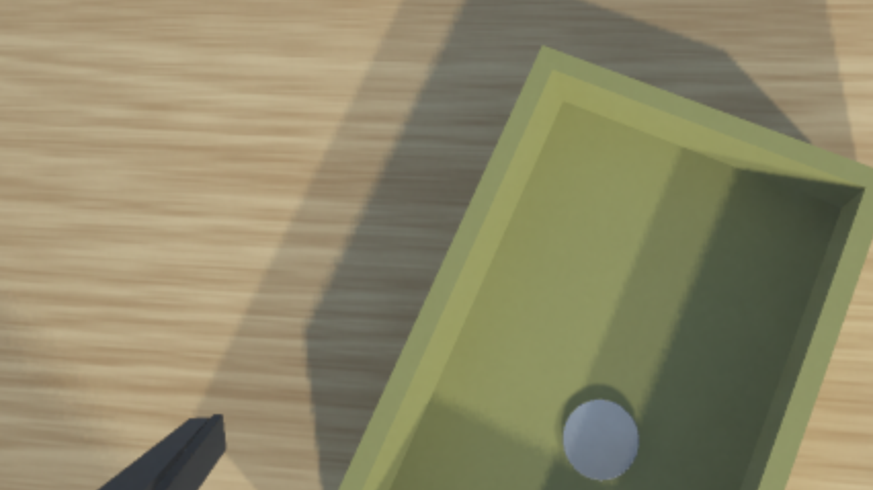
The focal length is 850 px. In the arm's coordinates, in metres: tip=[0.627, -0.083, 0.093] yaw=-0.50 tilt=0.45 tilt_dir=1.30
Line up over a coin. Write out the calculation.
Coin: pixel (601, 439)
Going straight down, the gripper lands at: (597, 399)
Offset right in the image ≈ 0.001 m
Offset up in the image ≈ -0.011 m
Image right, in the arm's axes = (cos(yaw), sin(yaw)) = (cos(-0.50), sin(-0.50)) = (0.878, -0.479)
Image up, in the arm's axes = (-sin(yaw), cos(yaw)) = (0.479, 0.878)
Move = offset right × image right + offset up × image up = 0.001 × (0.878, -0.479) + (-0.011) × (0.479, 0.878) = (-0.004, -0.010) m
Target = tip + move = (0.627, -0.083) + (-0.004, -0.010) = (0.623, -0.093) m
Length of the move = √((-0.004)² + (-0.010)²) = 0.011 m
Already lined up (within 0.02 m)? 0.011 < 0.02, so yes
